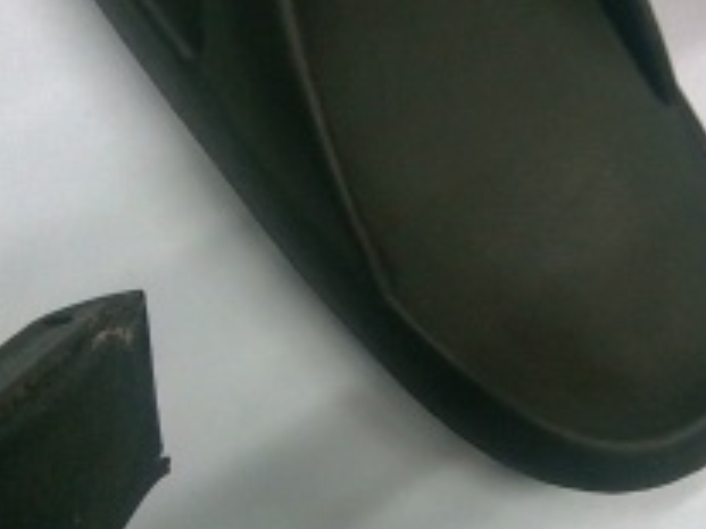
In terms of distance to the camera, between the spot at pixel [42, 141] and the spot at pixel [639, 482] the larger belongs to the spot at pixel [42, 141].
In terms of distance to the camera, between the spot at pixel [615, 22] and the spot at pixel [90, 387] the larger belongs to the spot at pixel [615, 22].
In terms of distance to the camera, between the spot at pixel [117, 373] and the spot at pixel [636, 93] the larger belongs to the spot at pixel [636, 93].
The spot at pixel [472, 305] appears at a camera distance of 6 inches.
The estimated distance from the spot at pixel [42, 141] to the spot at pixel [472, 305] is 4 inches.
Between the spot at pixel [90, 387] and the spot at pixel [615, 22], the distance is 6 inches.
